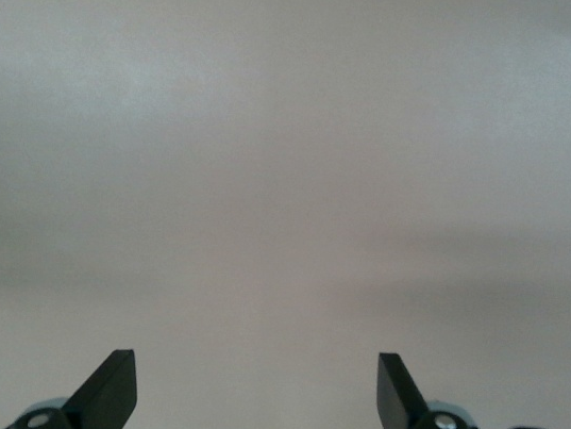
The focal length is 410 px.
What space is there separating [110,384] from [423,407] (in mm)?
95

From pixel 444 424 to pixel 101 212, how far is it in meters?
0.534

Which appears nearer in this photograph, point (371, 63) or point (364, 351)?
point (371, 63)

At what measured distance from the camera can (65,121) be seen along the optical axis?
1.746ft

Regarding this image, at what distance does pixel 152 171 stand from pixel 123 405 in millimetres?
433

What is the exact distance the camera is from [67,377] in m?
0.594

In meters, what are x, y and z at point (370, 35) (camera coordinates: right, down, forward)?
(0.104, -0.218, 0.498)

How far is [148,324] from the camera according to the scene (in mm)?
575

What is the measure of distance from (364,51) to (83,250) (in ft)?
1.482

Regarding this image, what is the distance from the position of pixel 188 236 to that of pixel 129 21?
280mm

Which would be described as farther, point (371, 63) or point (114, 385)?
point (371, 63)

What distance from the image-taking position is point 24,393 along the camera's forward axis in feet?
1.971

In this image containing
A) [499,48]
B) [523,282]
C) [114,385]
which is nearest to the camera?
[114,385]

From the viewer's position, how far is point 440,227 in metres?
0.534

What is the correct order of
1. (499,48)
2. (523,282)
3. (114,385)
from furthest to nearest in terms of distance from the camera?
(523,282)
(499,48)
(114,385)

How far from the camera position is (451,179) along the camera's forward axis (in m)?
0.523

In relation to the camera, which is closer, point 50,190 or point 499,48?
point 499,48

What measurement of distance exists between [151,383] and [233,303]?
0.173 metres

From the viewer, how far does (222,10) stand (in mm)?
500

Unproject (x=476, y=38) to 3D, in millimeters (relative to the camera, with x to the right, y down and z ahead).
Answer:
(233, -213, 493)

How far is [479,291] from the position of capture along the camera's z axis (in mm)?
546

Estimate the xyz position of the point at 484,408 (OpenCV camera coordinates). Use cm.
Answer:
(28.0, 27.2, 57.3)

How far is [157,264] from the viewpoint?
559 millimetres
